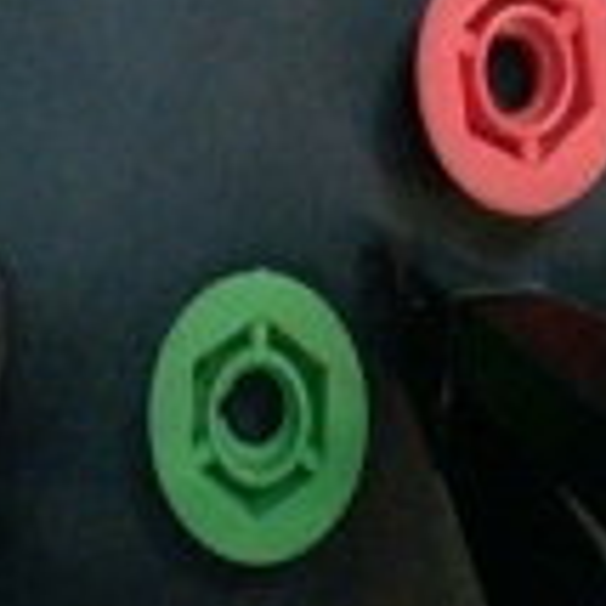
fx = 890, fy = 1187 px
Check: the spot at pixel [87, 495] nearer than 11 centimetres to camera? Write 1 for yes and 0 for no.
0

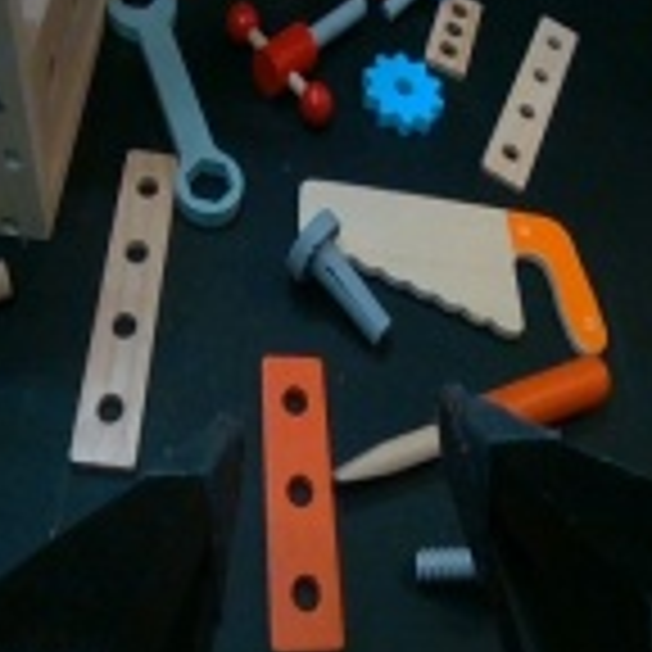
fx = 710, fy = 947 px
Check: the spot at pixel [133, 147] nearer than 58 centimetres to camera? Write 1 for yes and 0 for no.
1

